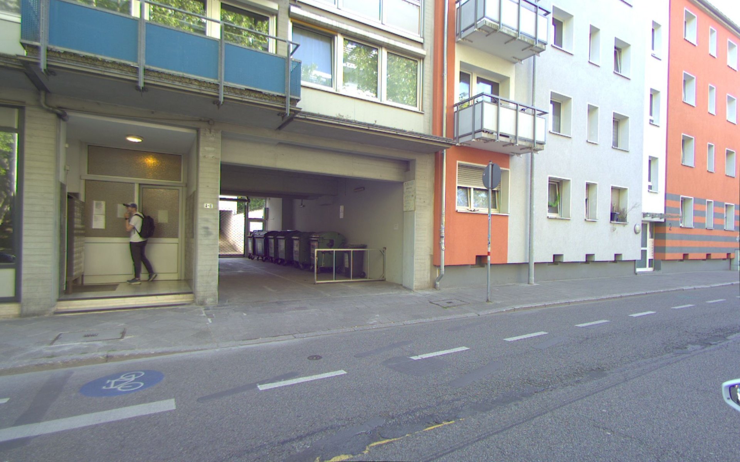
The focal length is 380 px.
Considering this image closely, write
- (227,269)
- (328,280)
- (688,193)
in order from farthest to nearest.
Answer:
(688,193) → (227,269) → (328,280)

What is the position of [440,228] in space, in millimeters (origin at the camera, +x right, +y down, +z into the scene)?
(1811, -123, 10102)

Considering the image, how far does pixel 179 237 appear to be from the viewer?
31.1 feet

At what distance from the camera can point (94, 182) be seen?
8.60 m

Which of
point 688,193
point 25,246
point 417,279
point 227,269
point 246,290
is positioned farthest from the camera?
point 688,193

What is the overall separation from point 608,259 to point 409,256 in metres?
9.60

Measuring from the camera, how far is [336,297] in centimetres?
850

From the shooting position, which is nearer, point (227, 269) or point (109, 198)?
point (109, 198)

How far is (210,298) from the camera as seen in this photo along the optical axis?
7576mm

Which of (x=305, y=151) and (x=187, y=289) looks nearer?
(x=187, y=289)

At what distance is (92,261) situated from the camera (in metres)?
8.60

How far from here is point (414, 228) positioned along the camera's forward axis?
10.1 meters

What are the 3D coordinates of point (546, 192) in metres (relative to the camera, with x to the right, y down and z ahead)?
(6.36, -1.45, 13.90)

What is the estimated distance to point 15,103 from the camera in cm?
618

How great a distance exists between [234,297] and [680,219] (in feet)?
67.5

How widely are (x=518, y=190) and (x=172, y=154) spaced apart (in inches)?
389

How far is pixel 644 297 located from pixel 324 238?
9.50 meters

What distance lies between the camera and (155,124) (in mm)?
7273

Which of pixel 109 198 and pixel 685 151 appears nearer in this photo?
pixel 109 198

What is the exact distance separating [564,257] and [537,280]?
2031 millimetres

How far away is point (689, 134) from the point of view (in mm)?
18037

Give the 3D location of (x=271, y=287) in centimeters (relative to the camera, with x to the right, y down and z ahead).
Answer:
(-247, 126, 926)

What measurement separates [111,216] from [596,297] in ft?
39.7
